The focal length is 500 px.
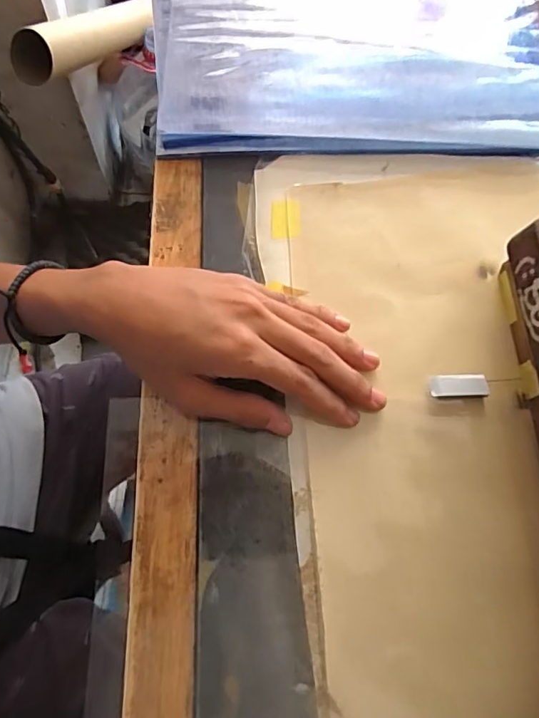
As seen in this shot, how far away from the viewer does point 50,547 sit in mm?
513

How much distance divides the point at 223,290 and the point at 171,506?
0.125m

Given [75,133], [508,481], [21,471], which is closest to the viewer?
[508,481]

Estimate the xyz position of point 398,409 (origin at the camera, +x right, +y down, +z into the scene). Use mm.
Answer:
(73, 25, 318)

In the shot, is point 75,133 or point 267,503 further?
point 75,133

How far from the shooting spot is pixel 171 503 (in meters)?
0.299

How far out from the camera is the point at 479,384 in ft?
1.048

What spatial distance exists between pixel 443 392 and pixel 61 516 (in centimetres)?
40.5

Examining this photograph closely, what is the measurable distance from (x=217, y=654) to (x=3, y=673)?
0.905 feet

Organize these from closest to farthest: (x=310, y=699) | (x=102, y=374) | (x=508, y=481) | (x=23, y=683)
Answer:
(x=310, y=699)
(x=508, y=481)
(x=23, y=683)
(x=102, y=374)

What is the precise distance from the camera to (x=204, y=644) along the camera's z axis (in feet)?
0.941

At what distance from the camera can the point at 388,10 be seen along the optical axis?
503mm

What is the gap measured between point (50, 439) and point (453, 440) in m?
0.387

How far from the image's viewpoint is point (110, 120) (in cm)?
119.0

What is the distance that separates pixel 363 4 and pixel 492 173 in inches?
11.42

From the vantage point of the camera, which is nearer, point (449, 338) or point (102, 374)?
point (449, 338)

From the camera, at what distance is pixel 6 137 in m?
0.970

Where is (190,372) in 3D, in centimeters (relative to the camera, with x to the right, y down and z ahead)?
(-4.5, 0.5, 27.6)

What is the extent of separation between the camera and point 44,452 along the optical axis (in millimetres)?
512

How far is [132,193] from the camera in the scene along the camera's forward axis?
4.237ft

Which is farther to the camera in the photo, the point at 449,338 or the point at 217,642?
the point at 449,338

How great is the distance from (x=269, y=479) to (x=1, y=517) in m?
0.314

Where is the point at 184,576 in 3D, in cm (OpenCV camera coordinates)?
(-4.9, 11.2, 29.2)
